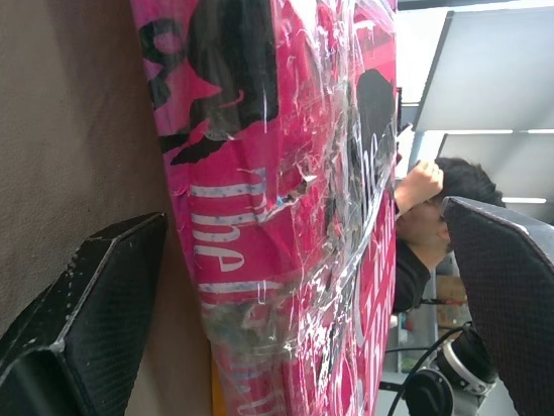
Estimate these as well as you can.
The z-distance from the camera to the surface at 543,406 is 6.7 cm.
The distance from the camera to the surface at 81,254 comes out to 7.6 cm.
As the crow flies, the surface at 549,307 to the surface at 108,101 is 9.3 cm.
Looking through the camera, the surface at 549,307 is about 6.5 cm away.
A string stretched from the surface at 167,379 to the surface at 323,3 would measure 9.9 cm.
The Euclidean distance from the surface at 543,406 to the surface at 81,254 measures 8.6 cm.
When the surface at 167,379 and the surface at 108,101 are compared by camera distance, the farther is the surface at 167,379.
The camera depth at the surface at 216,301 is 7.8 cm.
